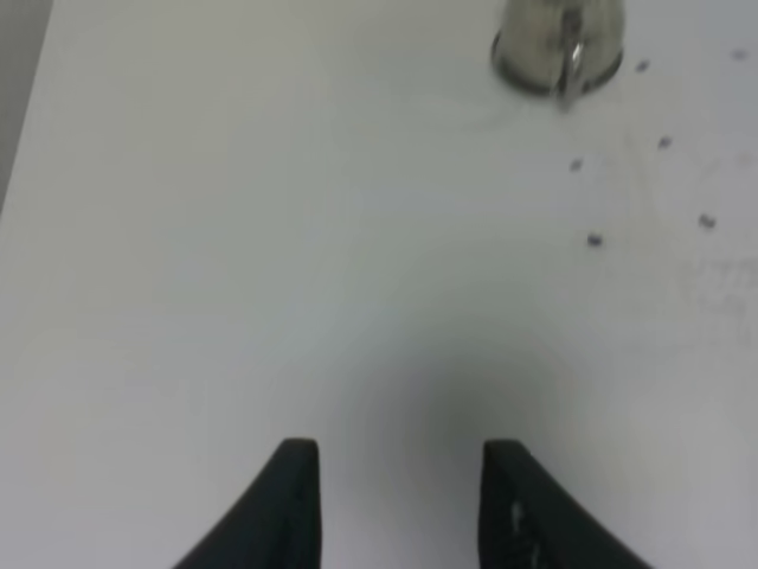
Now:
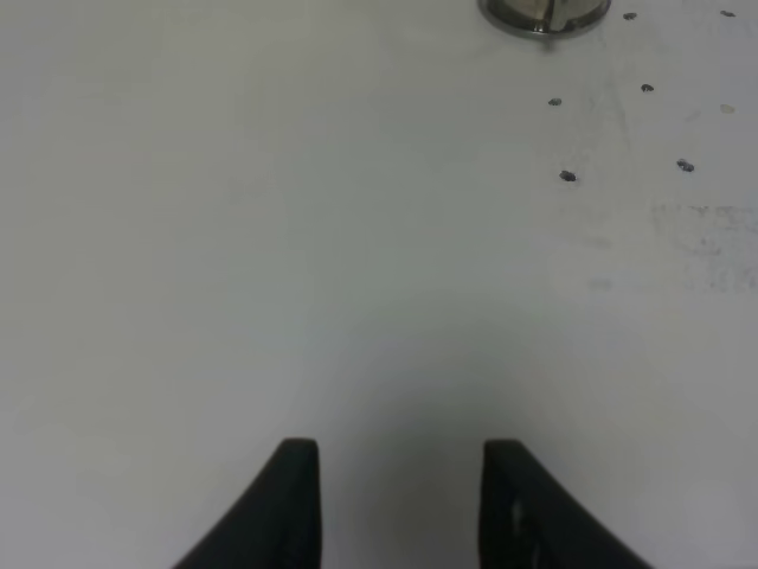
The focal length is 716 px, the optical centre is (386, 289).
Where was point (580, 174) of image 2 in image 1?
[606, 237]
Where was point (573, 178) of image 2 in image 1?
[600, 241]
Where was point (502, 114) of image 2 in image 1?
[528, 182]
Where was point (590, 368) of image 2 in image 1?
[631, 434]
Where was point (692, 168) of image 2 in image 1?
[714, 223]
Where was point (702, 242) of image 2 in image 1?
[727, 298]
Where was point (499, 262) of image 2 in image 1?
[538, 336]
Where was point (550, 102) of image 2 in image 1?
[571, 165]
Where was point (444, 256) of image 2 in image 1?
[487, 334]
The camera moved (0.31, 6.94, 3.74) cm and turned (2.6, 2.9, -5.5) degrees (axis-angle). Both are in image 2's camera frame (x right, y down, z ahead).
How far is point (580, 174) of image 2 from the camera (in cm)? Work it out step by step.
Match in image 1: (606, 237)
Lens distortion: small
With the camera's turn undone = (606, 237) rotated by (-2.6, -2.9, 5.5) degrees = (569, 289)
Parallax in y = 289 - 174 = 115 px
Pixels from centre = 289 - 289 = 0 px
Depth = (focal length · move down - pixels from centre · move ahead) / parallax = (716 · 6.94 - 0 · 3.74) / 115 = (4969.04 - 0) / 115 = 4969.04 / 115 = 43.2 cm
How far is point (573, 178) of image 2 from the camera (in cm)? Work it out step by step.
Match in image 1: (600, 241)
Lens distortion: small
With the camera's turn undone = (600, 241) rotated by (-2.6, -2.9, 5.5) degrees = (563, 293)
Parallax in y = 293 - 178 = 115 px
Pixels from centre = 293 - 289 = 4 px
Depth = (focal length · move down - pixels from centre · move ahead) / parallax = (716 · 6.94 - 4 · 3.74) / 115 = (4969.04 - 14.96) / 115 = 4954.08 / 115 = 43.1 cm
